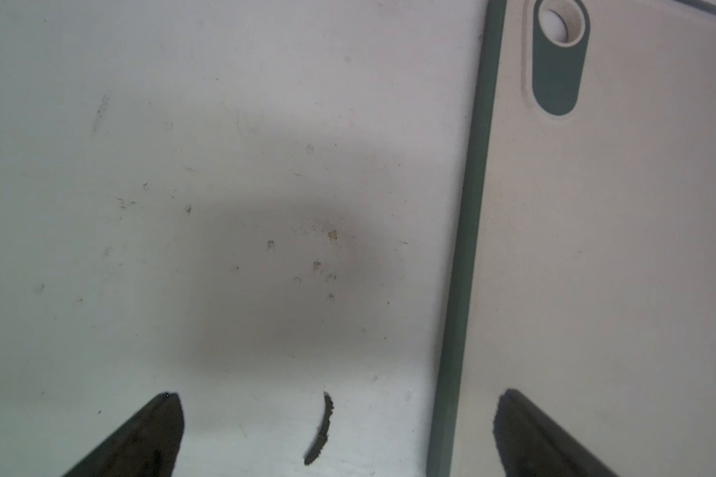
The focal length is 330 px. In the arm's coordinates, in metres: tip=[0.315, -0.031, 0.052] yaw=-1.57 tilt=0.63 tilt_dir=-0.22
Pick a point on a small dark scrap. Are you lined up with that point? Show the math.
Small dark scrap: at (314, 451)
Where the gripper would land if lowered vertically: (325, 365)
Gap right in the image ~ -0.004 m
Gap up in the image ~ -0.031 m
Image right, in the arm's axes = (cos(yaw), sin(yaw)) = (cos(-1.57), sin(-1.57)) = (0.001, -1.000)
Image up, in the arm's axes = (-sin(yaw), cos(yaw)) = (1.000, 0.001)
Move = gap right * image right + gap up * image up = -0.004 * (0.001, -1.000) + (-0.031) * (1.000, 0.001) = (-0.031, 0.004) m
Goal = tip + move = (0.315, -0.031) + (-0.031, 0.004) = (0.284, -0.027) m
Distance to move = sqrt((-0.031)**2 + 0.004**2) = 0.031 m
Lined up (within 0.02 m)? 0.031 >= 0.02, so no
